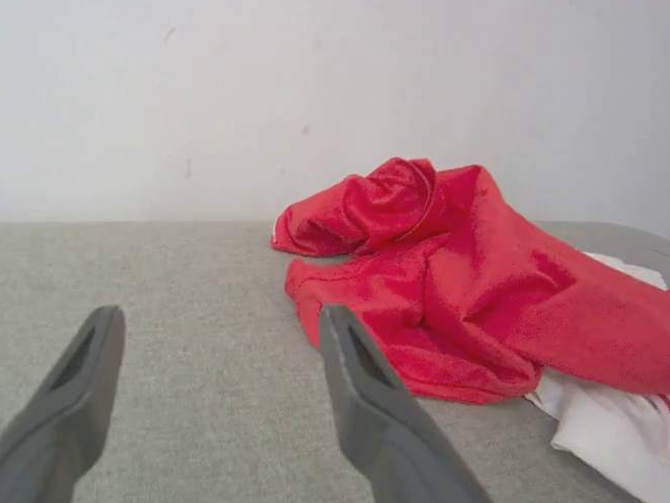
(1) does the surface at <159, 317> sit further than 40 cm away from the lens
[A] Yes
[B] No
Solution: B
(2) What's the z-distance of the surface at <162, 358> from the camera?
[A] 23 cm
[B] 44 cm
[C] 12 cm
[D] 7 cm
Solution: A
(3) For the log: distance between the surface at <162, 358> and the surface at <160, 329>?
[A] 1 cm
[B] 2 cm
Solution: B
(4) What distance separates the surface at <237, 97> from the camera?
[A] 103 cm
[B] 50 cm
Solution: B
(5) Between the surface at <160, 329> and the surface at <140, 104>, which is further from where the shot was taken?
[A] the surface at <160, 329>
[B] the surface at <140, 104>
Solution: B
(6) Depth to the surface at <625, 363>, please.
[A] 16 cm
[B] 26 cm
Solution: B
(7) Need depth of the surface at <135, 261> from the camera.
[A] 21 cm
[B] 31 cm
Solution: B
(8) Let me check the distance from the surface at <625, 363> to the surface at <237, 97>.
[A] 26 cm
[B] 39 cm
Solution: B
